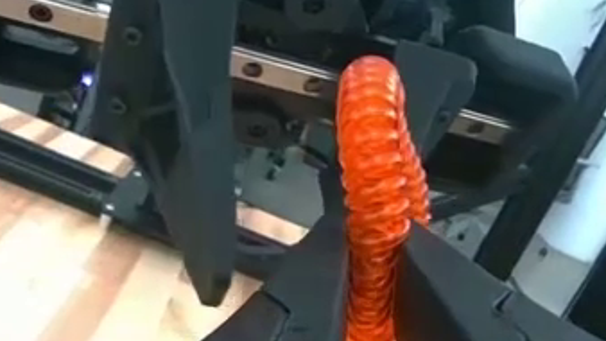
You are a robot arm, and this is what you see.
- Please report the up or down distance, in the wrist camera image, between the gripper's pointing line and the red-orange spring keychain @ <382, 174>. Use millimetres. No need to be exact. Reply in plain English.
- Seen from the wrist camera, the red-orange spring keychain @ <382, 174> sits off the gripper axis vertically, at 18 millimetres up.
- Depth estimate for the red-orange spring keychain @ <382, 174>, please. Use millimetres. No need to be exact. Reply in plain English.
- The picture puts the red-orange spring keychain @ <382, 174> at a depth of 96 millimetres.
